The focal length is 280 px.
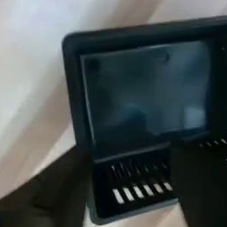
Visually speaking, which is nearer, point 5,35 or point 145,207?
point 145,207

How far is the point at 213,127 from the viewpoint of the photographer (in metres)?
0.257

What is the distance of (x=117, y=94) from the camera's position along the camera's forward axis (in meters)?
0.238

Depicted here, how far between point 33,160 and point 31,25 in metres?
0.121

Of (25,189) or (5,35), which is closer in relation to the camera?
(25,189)

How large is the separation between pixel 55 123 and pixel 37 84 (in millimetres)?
39

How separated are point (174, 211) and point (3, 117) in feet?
0.626

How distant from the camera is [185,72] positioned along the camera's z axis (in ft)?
0.790

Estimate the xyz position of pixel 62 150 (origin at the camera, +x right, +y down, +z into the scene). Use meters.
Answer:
(-0.047, 0.034, 0.261)

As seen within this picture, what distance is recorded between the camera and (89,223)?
285mm

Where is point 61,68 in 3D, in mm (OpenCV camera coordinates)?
(-45, -39, 240)

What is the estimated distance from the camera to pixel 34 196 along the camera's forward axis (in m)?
0.064

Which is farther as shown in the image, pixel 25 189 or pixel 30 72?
pixel 30 72

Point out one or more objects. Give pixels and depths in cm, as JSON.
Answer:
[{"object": "black basket", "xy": [183, 110], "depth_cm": 25.2}]

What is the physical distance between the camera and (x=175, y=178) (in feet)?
0.326

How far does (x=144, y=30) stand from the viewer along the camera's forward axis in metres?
0.169

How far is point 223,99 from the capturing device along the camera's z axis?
251 mm

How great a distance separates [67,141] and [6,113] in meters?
0.060
